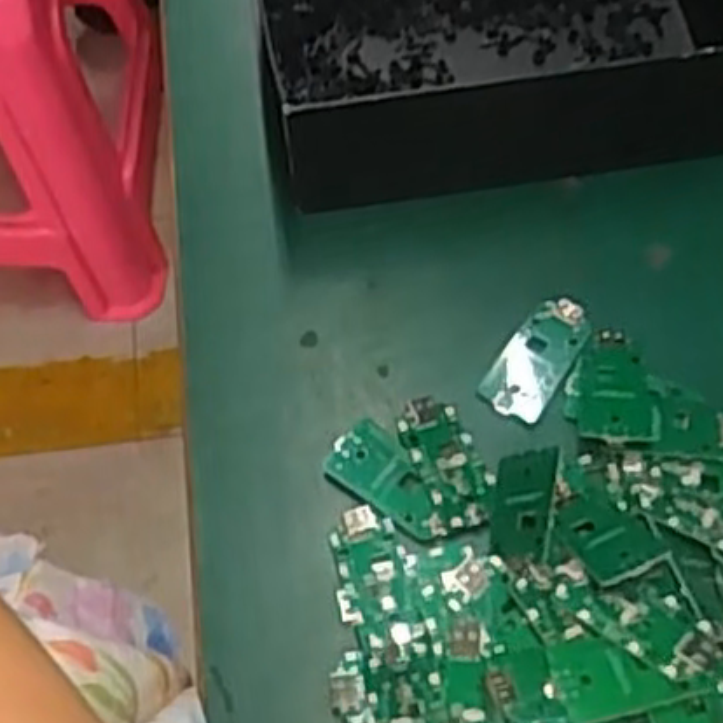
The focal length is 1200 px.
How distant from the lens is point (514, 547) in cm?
52.1

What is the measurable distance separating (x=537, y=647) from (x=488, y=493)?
0.281 ft

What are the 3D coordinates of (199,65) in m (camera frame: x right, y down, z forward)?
(-0.089, -0.162, 0.648)

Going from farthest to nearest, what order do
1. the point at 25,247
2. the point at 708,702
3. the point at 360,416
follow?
the point at 25,247, the point at 360,416, the point at 708,702

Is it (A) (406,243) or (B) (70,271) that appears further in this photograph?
(B) (70,271)

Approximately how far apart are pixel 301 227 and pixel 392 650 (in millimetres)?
223

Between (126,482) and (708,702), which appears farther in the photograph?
(126,482)

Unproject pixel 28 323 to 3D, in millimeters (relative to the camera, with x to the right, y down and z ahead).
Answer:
(-402, -46, 1441)

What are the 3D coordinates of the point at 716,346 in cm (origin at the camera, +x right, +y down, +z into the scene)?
(17.9, -0.8, 61.0)

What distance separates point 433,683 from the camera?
1.601 ft

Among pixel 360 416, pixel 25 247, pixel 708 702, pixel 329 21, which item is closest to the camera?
pixel 708 702

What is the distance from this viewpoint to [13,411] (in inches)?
55.37

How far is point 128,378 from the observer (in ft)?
4.627

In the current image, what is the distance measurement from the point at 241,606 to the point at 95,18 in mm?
1210

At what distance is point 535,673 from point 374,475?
0.119 metres

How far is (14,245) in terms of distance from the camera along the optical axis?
4.348ft

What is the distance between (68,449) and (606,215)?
91.7cm

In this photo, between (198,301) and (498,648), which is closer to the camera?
(498,648)

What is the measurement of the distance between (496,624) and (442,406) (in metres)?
0.114

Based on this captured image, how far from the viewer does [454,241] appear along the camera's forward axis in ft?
2.021

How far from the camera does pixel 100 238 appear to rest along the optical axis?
1.339 meters

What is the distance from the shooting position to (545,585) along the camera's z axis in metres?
0.495

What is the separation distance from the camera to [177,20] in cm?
67.0
